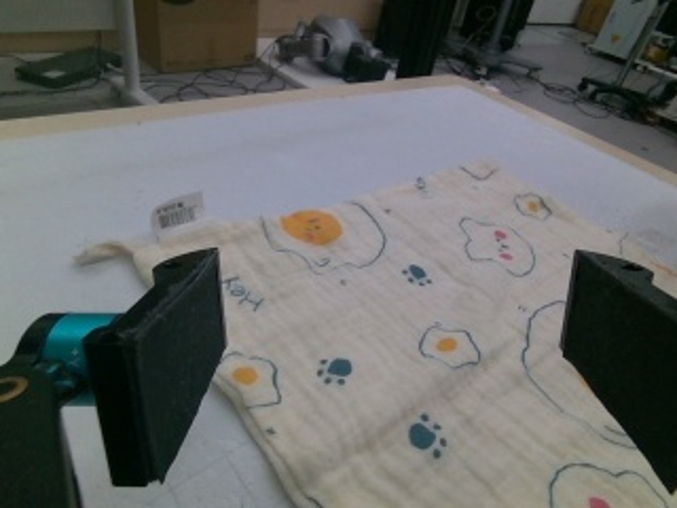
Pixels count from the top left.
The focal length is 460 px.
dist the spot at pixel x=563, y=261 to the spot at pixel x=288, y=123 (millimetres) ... 239
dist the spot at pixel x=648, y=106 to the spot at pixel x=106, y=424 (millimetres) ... 3694
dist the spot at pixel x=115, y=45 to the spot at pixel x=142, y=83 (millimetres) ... 248
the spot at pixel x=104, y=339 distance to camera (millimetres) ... 63
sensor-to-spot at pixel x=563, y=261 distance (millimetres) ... 293
